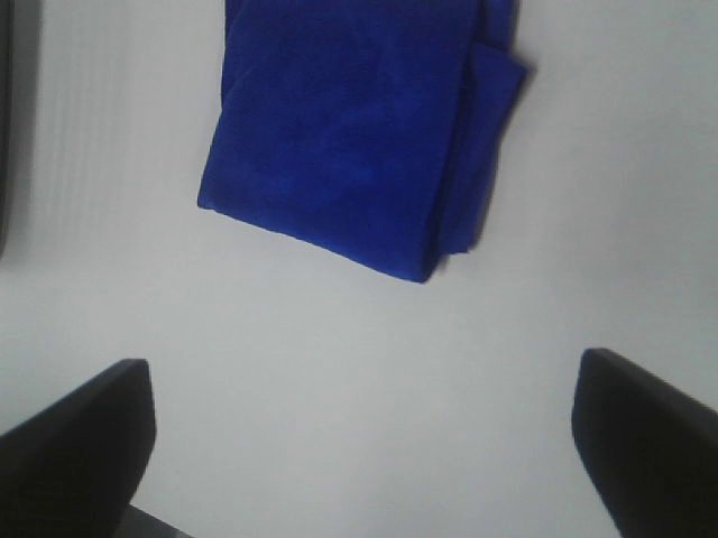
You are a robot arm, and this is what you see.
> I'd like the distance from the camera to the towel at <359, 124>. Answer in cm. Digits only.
32.2
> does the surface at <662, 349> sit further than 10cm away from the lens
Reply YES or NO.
YES
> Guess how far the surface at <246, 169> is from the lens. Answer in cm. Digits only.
35.7
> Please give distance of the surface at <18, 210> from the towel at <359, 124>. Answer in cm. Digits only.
33.1
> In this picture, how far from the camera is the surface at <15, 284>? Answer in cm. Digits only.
49.0
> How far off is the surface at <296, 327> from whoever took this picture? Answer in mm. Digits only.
373
